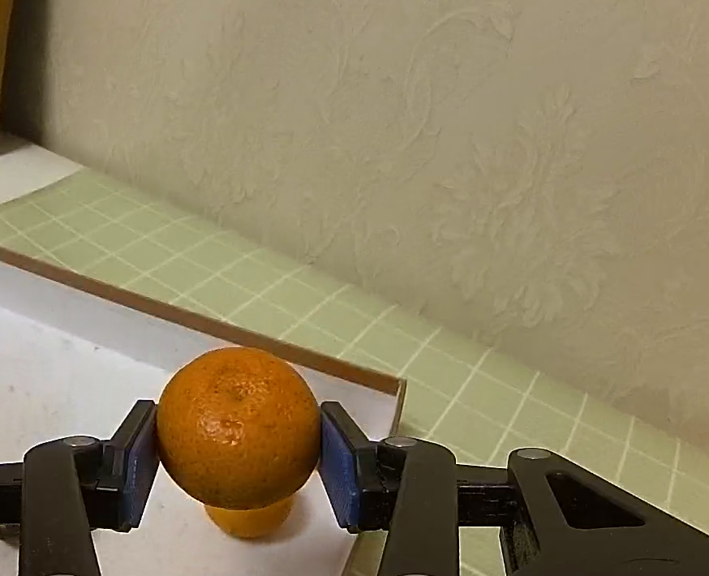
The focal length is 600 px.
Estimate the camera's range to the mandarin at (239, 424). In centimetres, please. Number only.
12.0
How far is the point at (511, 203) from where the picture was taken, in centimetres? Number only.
41.0
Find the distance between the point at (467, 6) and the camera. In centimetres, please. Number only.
37.2
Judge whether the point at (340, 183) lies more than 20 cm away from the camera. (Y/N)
Y
